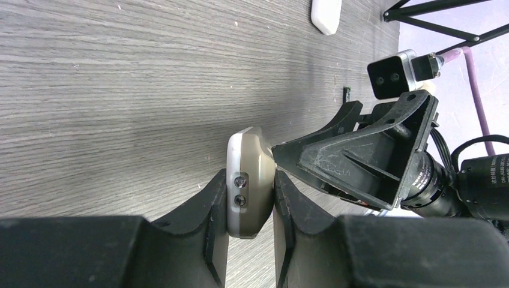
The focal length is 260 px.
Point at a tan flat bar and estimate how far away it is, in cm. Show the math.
Position in the image: (246, 150)
Edges: (226, 182), (273, 182)
Apparent size = 273 - 226 = 47 px
True size ~ 2.1 cm
Distance = focal length * true size / apparent size = 260 * 2.1 / 47 = 11.6 cm
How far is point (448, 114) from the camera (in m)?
0.62
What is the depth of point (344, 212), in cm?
45.4
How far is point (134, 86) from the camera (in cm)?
15.7
